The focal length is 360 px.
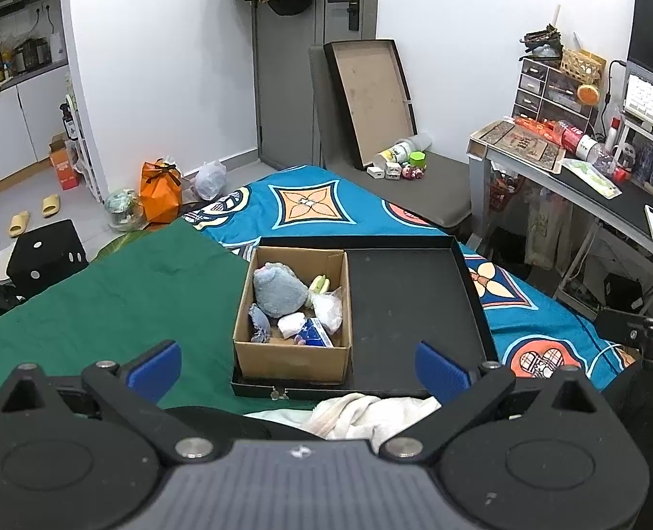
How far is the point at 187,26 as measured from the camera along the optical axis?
4.064ft

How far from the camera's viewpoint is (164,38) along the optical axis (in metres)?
1.203

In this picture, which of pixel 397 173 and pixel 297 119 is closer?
pixel 397 173

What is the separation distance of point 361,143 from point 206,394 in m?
0.819

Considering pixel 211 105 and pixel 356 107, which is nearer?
pixel 356 107

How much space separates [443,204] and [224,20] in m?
1.329

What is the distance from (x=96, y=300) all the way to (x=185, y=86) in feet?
4.072

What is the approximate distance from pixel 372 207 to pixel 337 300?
1.209 ft

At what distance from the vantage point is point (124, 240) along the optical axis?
1.324m

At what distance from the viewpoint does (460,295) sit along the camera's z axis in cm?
62.4

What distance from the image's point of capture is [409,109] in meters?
1.171

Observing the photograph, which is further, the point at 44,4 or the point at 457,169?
the point at 44,4

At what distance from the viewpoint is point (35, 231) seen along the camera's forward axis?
1048 millimetres

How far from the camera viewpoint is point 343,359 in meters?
0.435

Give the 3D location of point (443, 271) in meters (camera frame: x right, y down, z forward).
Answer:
(0.226, 0.013, 0.668)

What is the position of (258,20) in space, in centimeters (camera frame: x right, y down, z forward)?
(-31.1, -119.8, 143.3)

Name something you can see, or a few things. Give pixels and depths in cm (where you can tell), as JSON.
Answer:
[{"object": "kitchenette", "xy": [1, 80]}, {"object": "bed", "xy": [314, 205], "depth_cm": 82.8}]

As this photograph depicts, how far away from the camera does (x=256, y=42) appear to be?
1523 millimetres
